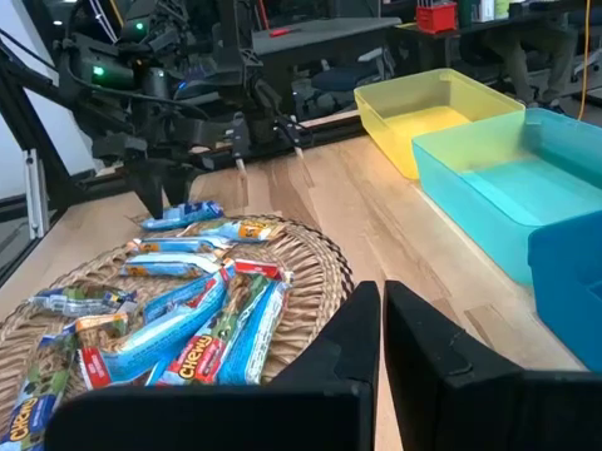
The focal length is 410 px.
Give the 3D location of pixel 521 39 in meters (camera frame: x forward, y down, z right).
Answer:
(2.287, -1.086, 1.283)

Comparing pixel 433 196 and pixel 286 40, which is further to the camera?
pixel 286 40

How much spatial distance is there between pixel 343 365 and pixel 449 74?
756 millimetres

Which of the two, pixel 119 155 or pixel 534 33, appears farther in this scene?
pixel 534 33

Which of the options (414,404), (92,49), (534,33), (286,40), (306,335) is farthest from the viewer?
(534,33)

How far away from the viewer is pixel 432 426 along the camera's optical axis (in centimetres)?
6.3

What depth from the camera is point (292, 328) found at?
35.8 centimetres

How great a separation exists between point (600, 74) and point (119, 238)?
3392mm

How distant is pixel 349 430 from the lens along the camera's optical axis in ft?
0.118

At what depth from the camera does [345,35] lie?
94.4 centimetres

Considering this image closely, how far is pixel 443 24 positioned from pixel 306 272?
72.05 inches

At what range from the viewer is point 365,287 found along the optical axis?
0.097 m

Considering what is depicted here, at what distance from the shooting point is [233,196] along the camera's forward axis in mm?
632

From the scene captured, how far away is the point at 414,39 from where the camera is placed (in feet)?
6.730

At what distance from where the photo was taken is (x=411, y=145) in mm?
501

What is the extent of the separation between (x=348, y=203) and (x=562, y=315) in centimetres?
31.0

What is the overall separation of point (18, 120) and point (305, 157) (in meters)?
0.429

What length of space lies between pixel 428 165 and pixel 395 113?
288mm

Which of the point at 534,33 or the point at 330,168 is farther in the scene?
the point at 534,33

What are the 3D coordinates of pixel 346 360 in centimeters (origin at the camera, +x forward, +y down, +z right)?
(6.4, 2.1, 0.7)

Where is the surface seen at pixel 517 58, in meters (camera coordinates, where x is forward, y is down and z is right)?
(2.220, -0.946, 1.222)

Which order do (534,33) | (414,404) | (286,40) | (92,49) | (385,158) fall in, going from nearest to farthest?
1. (414,404)
2. (92,49)
3. (385,158)
4. (286,40)
5. (534,33)

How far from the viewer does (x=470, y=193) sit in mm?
380
